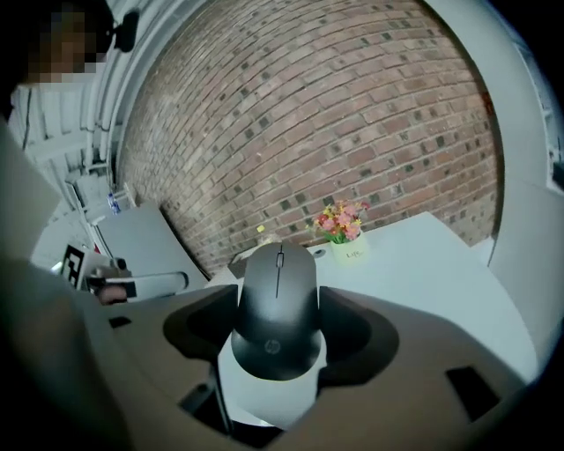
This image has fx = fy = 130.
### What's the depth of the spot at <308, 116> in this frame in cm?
about 41.0 cm

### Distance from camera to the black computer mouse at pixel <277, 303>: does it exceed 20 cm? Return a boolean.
false

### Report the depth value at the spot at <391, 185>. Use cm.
about 42.1 cm

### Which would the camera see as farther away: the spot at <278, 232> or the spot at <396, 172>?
the spot at <278, 232>

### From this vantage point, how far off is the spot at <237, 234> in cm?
about 77.2 cm

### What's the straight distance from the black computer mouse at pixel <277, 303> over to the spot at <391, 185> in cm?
about 58.5 cm

